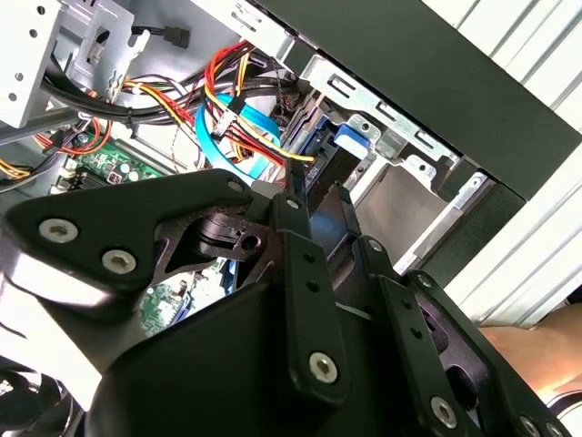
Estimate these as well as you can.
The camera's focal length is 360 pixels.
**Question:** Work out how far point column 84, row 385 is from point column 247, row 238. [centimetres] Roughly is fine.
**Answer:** 6 cm

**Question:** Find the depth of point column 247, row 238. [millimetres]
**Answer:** 117 mm

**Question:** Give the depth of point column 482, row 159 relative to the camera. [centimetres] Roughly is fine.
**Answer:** 16 cm

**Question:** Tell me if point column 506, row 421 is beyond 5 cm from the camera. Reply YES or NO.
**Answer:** YES

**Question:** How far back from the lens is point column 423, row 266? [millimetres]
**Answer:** 183 mm

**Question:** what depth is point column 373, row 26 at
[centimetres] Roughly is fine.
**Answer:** 14 cm

